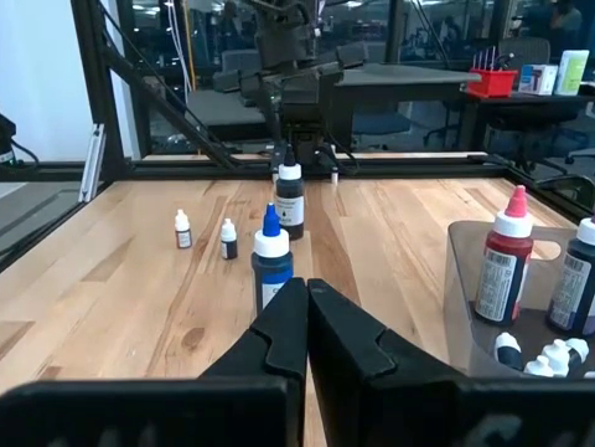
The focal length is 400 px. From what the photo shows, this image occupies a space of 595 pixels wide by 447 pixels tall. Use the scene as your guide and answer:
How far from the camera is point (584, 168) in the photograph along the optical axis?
3.36 meters

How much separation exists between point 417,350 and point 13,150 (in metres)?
0.97

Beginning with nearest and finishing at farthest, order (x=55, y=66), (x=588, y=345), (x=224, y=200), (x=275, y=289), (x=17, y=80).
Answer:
1. (x=275, y=289)
2. (x=588, y=345)
3. (x=224, y=200)
4. (x=17, y=80)
5. (x=55, y=66)

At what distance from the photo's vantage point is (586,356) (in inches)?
13.09

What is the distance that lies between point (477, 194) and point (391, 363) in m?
0.69

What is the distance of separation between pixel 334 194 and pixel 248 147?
39.4cm

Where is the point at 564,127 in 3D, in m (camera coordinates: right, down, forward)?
(2.229, -0.805, 3.510)

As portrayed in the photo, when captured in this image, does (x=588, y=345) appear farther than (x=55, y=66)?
No

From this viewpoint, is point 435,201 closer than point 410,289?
No

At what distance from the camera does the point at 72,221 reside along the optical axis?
578 millimetres

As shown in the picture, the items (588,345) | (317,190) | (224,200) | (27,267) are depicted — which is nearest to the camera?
(588,345)

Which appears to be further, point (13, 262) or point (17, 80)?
point (17, 80)

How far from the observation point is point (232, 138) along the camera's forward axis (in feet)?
3.32

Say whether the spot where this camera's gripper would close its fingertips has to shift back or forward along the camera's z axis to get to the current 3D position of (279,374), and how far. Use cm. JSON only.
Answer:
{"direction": "back", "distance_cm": 5.2}

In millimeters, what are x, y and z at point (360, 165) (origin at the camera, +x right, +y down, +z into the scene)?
(119, -111, 790)

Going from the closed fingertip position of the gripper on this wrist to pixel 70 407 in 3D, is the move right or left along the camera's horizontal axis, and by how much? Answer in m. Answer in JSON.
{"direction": "left", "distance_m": 0.022}

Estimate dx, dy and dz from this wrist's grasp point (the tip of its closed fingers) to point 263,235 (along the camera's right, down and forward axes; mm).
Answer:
(-30, -10, 206)

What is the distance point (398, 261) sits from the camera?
18.78 inches

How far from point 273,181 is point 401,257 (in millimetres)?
324

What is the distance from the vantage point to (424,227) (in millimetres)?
560

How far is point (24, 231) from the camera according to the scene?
54.2cm

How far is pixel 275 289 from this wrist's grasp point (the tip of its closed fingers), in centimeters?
21.6

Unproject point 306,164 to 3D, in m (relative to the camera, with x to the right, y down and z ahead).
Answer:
(0.016, -0.108, 0.747)

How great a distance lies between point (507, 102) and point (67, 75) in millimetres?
3270

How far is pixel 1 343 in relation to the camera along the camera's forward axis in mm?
334

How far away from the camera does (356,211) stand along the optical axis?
0.61m

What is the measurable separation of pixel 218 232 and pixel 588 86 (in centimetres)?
245.4
